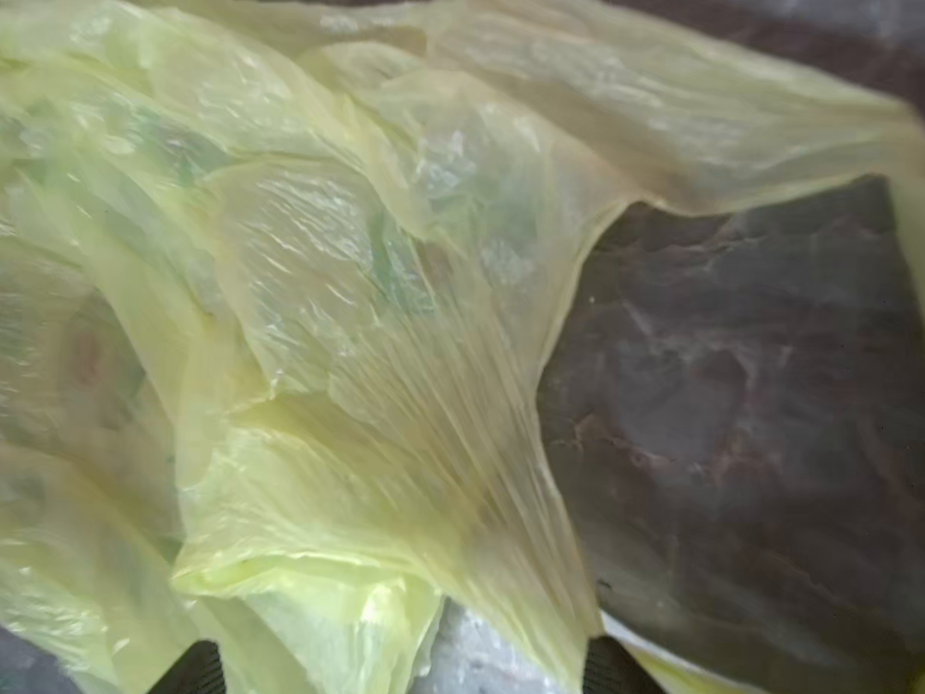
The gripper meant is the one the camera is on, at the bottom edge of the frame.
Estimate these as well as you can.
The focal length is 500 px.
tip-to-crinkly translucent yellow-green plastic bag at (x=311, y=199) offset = left by 24 millimeters; up by 70 millimeters; forward by 81 millimeters
